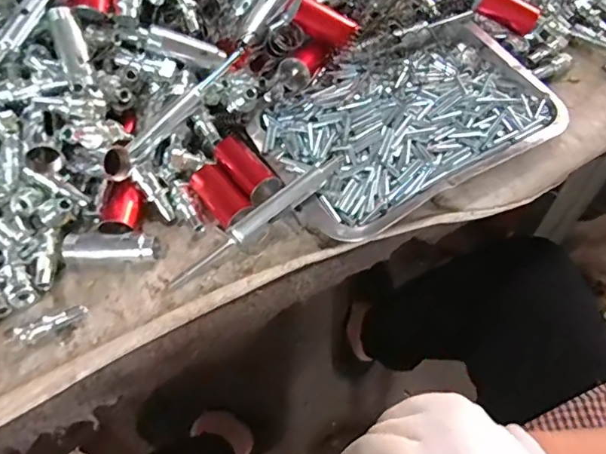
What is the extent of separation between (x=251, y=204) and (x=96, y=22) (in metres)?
0.23

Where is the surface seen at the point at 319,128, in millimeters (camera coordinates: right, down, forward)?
(16, -87, 434)

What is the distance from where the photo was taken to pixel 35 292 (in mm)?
402

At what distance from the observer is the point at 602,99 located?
1.556ft

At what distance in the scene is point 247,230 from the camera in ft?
1.30

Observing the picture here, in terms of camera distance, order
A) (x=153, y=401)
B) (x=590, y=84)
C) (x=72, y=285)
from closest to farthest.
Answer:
1. (x=72, y=285)
2. (x=590, y=84)
3. (x=153, y=401)

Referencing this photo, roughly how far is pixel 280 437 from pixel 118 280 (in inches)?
21.66

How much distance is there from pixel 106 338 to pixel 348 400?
1.943 ft

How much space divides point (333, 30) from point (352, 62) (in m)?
0.03

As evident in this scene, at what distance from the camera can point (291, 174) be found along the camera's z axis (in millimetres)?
424

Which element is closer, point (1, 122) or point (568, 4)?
point (1, 122)

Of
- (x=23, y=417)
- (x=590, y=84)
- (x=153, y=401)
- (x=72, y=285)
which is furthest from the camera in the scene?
(x=153, y=401)

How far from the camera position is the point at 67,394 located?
36.8 cm

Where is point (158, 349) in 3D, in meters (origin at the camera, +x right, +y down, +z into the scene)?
(-0.101, 0.086, 0.375)

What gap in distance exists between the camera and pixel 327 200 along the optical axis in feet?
1.33

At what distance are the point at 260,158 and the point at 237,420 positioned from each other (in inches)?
21.05

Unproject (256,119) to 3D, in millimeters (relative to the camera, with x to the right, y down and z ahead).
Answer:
(-40, -99, 458)

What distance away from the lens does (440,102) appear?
442 millimetres

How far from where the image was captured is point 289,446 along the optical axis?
0.85m

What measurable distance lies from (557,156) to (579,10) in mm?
213

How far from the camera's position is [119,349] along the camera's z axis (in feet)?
1.22

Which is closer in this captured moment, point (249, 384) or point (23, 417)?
point (23, 417)

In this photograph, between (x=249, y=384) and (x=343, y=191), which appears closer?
(x=343, y=191)
